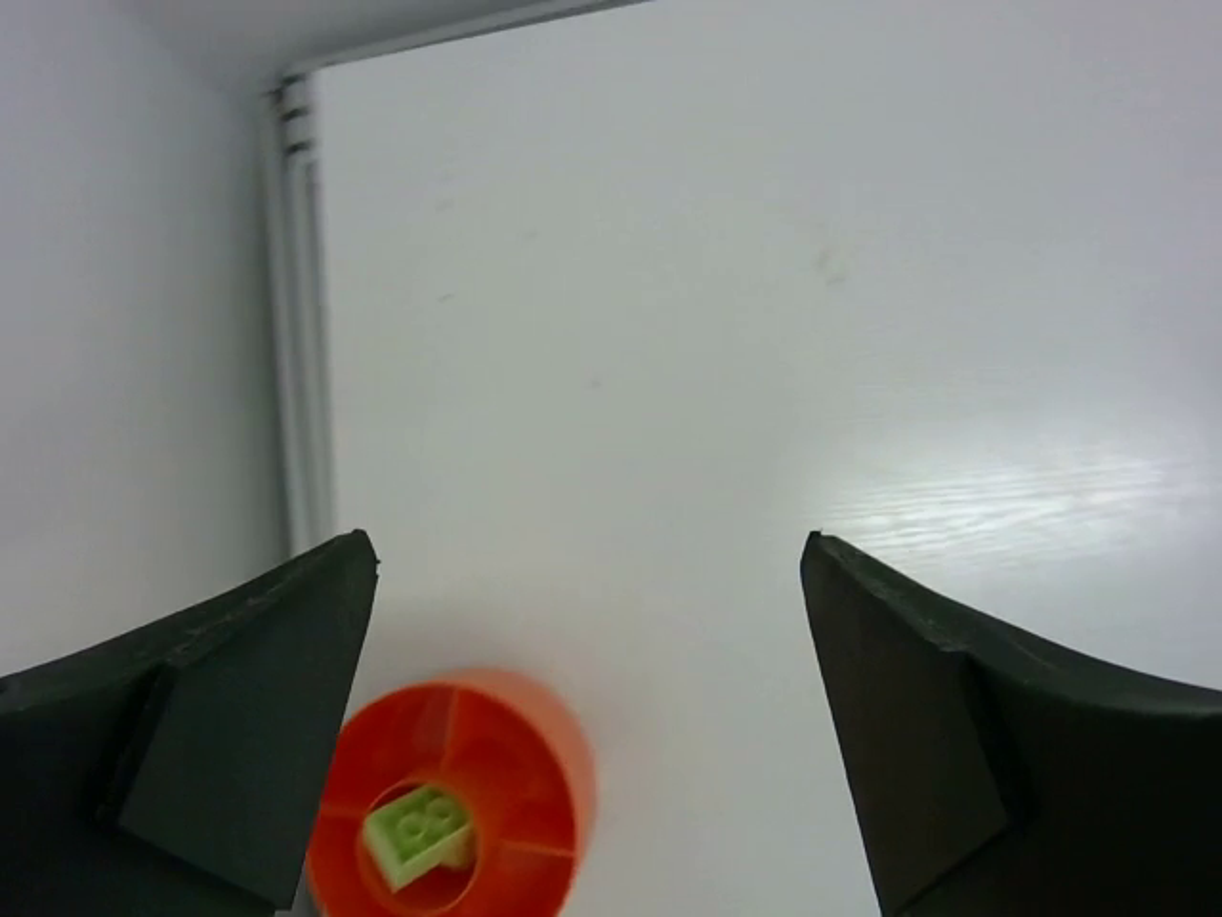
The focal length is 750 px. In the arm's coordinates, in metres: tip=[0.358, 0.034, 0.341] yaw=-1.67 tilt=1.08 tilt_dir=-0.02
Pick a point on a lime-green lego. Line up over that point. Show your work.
Lime-green lego: at (417, 831)
Where the gripper would land: (685, 595)
Gap right in the image: about -0.126 m
Gap up in the image: about -0.115 m
Image right, in the arm's axes = (cos(yaw), sin(yaw)) = (cos(-1.67), sin(-1.67)) = (-0.099, -0.995)
Image up, in the arm's axes = (-sin(yaw), cos(yaw)) = (0.995, -0.099)
Move = gap right * image right + gap up * image up = -0.126 * (-0.099, -0.995) + (-0.115) * (0.995, -0.099) = (-0.102, 0.137) m
Goal = tip + move = (0.358, 0.034) + (-0.102, 0.137) = (0.256, 0.171) m
Distance to move = sqrt((-0.102)^2 + 0.137^2) = 0.171 m
Already lined up (within 0.02 m)? 0.171 >= 0.02, so no
